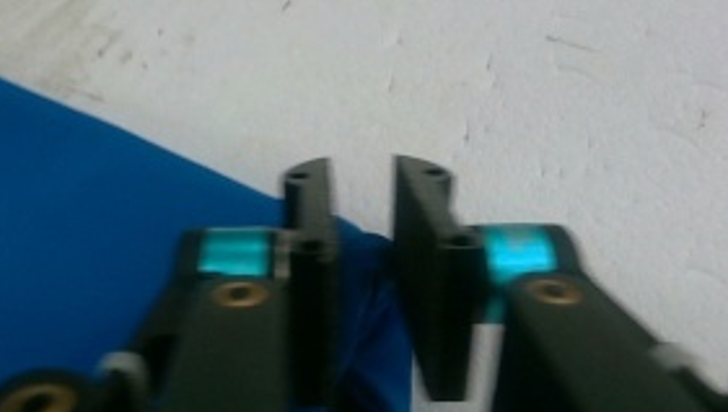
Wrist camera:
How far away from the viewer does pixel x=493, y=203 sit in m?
0.141

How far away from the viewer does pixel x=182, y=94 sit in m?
0.171

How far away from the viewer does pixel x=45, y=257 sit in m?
0.134

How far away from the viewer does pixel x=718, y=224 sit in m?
0.134

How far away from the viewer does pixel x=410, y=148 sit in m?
0.152

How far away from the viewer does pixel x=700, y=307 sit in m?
0.124

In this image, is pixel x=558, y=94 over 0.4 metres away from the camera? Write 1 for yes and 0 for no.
0

